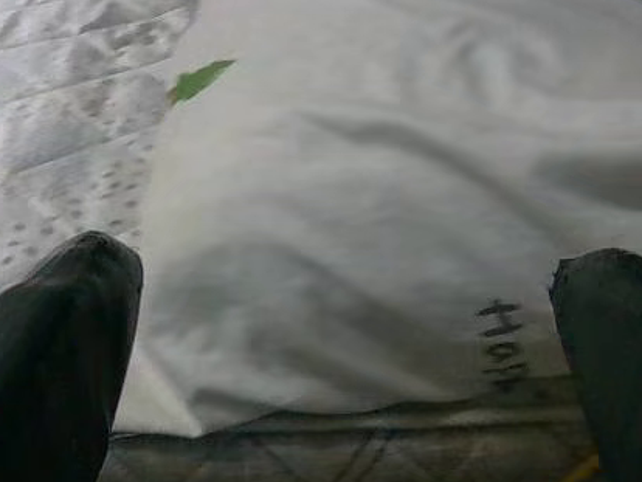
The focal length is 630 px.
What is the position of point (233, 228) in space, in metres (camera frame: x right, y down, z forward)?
(-0.038, -0.005, 0.276)

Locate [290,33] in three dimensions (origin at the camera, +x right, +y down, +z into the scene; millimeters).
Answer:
(-16, -110, 334)

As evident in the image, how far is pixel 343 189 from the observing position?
0.879ft

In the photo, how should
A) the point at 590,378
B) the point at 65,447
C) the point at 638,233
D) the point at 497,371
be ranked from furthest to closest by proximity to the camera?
the point at 497,371 → the point at 638,233 → the point at 590,378 → the point at 65,447

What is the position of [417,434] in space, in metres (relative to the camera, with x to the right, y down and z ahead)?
(0.048, 0.096, 0.313)

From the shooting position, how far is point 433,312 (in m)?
0.271

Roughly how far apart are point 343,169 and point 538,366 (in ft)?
0.414

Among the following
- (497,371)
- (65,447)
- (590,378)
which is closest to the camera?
(65,447)

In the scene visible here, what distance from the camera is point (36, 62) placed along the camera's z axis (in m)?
0.583

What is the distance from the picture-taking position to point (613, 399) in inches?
3.38

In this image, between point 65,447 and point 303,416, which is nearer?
point 65,447

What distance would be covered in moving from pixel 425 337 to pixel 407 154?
0.262 feet

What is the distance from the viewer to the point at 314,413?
0.297 m

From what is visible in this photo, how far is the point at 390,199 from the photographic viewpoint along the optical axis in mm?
264

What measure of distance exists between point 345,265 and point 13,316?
20.5 cm

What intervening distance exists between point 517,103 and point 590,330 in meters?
0.195

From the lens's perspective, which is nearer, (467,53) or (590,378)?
(590,378)

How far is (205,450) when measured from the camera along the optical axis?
0.991ft

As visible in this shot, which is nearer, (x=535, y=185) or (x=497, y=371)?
(x=535, y=185)

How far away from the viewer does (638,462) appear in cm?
8.0

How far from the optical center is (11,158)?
461 millimetres

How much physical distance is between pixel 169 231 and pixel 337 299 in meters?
0.084

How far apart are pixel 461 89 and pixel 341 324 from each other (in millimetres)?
115
